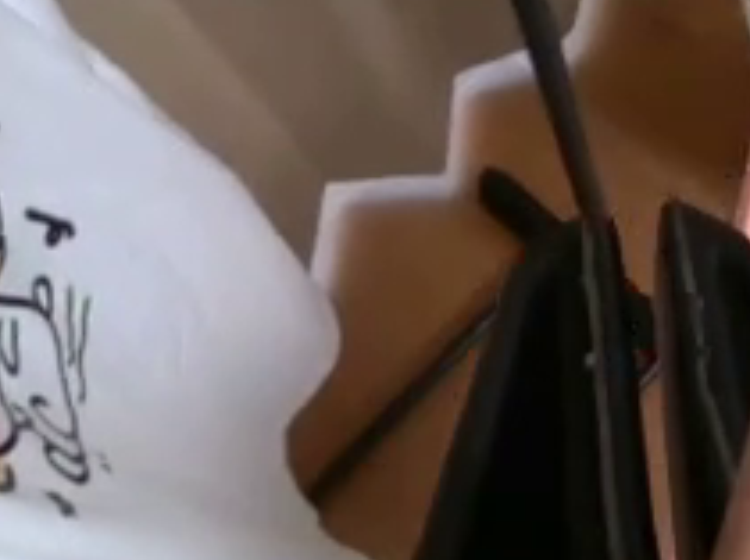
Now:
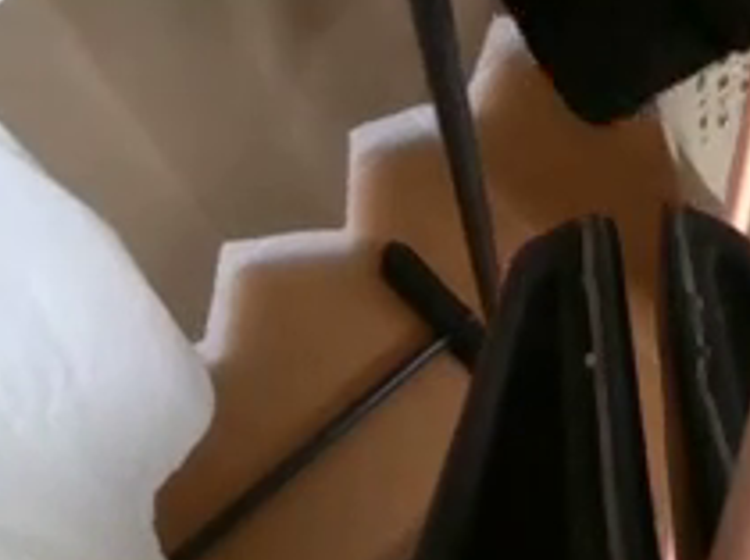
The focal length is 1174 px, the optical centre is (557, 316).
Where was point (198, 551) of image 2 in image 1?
[331, 482]
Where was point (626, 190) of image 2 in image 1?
[726, 100]
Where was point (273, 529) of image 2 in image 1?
[399, 459]
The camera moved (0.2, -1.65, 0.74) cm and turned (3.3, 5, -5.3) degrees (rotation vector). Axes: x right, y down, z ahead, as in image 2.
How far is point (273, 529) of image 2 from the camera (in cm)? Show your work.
Match in image 1: (399, 459)
Lens distortion: small
Without the rotation = (399, 459) rotated by (-3.3, -5, 5.3) degrees = (275, 511)
Shift in y = 511 - 529 = -18 px
Pixels from centre = 511 - 316 = 195 px
Depth = (focal length · move down - pixels from centre · move ahead) / shift = (1174 · (-1.65) - 195 · 0.74) / (-18) = (-1937.1 - 144.3) / (-18) = -2081.4 / (-18) = 115.6 cm
